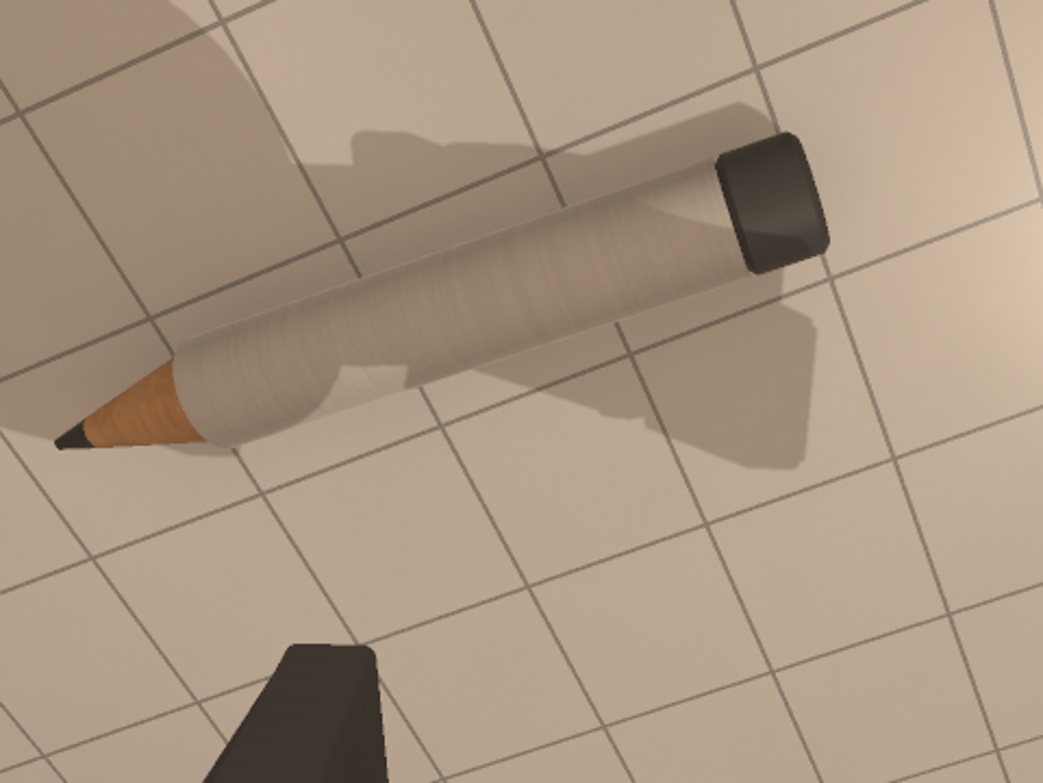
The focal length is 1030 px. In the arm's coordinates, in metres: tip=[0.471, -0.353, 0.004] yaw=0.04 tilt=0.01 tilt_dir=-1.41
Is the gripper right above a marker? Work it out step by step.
Marker: pixel (476, 303)
Spot straight below the gripper: (722, 475)
Error right in the picture ~ -0.032 m
Error up in the picture ~ 0.030 m
Picture right, in the arm's axes = (cos(yaw), sin(yaw)) = (cos(0.04), sin(0.04)) = (0.999, 0.040)
Picture up, in the arm's axes = (-sin(yaw), cos(yaw)) = (-0.040, 0.999)
Move = error right * picture right + error up * picture up = -0.032 * (0.999, 0.040) + 0.030 * (-0.040, 0.999) = (-0.033, 0.029) m
Goal = tip + move = (0.471, -0.353) + (-0.033, 0.029) = (0.438, -0.324) m
Length of the move = sqrt((-0.033)**2 + 0.029**2) = 0.044 m
Lined up (within 0.02 m)? 0.044 >= 0.02, so no
